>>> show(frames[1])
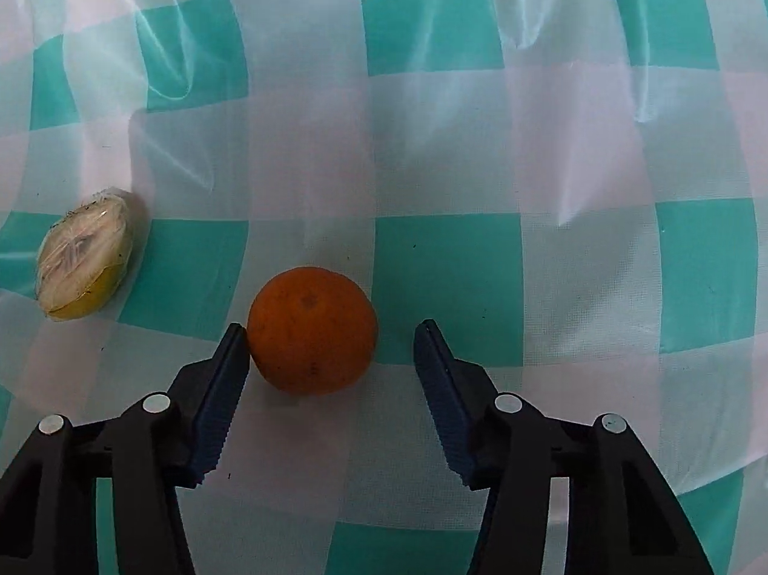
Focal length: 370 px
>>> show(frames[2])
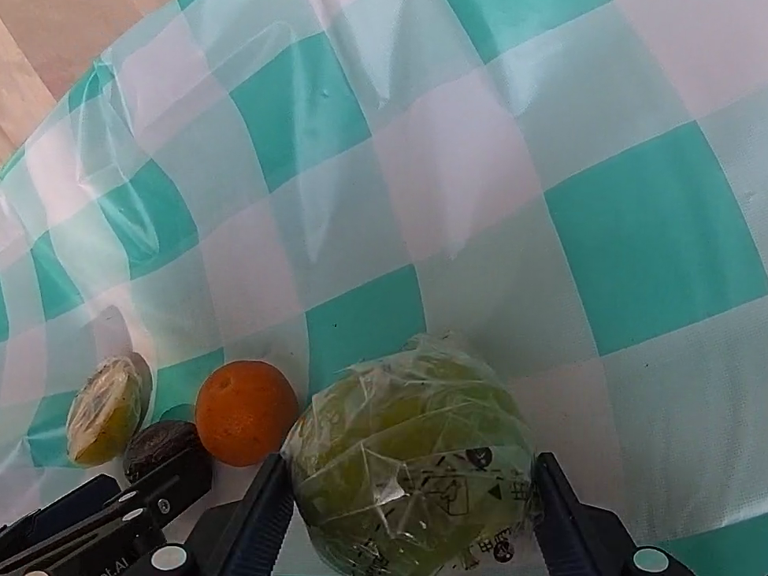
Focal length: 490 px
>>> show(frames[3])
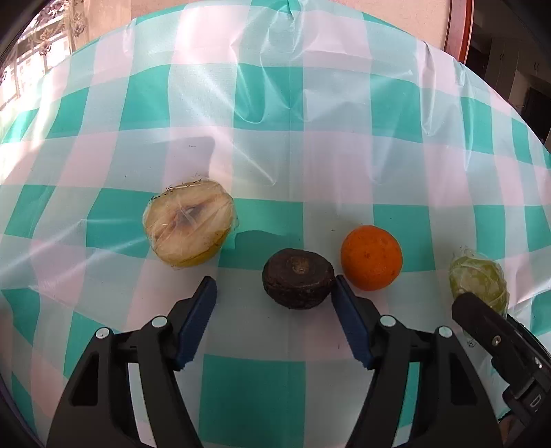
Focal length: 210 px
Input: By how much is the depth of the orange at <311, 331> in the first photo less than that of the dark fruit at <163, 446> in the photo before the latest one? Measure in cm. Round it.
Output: 8
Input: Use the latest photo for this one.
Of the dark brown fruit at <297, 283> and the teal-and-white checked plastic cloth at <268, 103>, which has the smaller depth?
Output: dark brown fruit
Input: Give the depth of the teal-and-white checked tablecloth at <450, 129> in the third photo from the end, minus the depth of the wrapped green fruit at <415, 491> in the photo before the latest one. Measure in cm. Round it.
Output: 5
